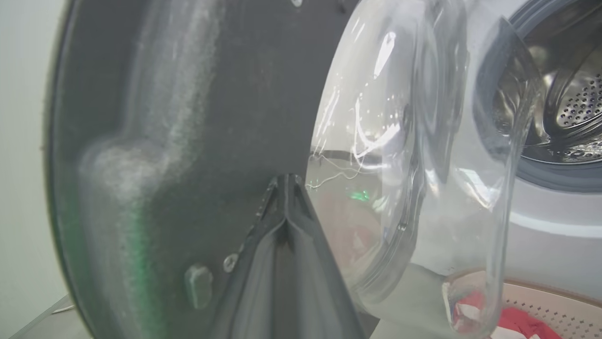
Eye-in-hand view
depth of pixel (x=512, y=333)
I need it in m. ~0.386 meters
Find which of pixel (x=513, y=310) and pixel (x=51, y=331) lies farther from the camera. pixel (x=51, y=331)
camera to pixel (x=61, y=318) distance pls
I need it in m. ~0.621 meters
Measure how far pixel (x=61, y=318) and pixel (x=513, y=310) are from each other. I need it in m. ~1.088 meters
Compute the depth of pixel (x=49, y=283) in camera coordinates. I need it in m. ~0.575 meters
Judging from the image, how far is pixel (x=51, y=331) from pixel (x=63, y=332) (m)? ~0.029 meters
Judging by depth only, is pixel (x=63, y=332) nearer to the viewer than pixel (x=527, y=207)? nope
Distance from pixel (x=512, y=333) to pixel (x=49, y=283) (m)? ~1.016 meters
